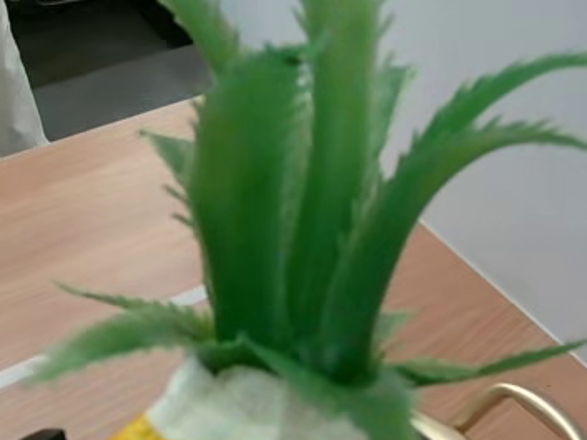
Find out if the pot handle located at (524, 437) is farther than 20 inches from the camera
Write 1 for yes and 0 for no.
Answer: 0
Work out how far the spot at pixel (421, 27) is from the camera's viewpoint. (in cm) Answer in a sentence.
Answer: From the lens, the spot at pixel (421, 27) is about 36.9 centimeters away.
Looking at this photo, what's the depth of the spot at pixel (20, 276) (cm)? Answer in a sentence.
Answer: Relative to the camera, the spot at pixel (20, 276) sits at a depth of 40.9 centimeters.
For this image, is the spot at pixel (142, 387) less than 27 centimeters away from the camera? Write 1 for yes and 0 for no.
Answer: 0
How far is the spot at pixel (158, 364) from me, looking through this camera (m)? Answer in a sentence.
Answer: The spot at pixel (158, 364) has a depth from the camera of 0.355 meters.
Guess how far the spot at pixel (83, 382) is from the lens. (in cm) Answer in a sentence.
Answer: The camera is separated from the spot at pixel (83, 382) by 34.5 centimeters.
